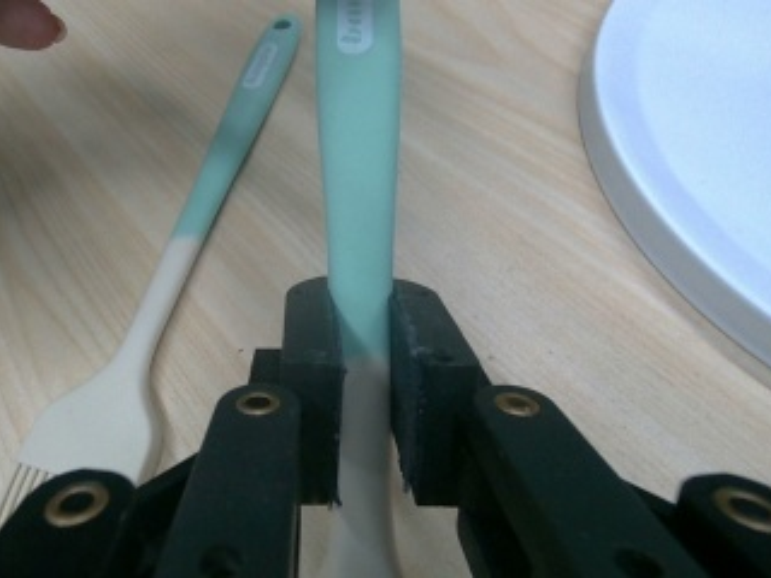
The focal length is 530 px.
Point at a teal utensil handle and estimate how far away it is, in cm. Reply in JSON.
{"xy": [273, 54], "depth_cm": 18.5}
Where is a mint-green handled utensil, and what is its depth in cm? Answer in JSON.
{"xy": [95, 432], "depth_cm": 12.3}
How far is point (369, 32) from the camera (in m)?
0.083
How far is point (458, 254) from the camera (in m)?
0.144
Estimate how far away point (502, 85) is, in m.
0.175
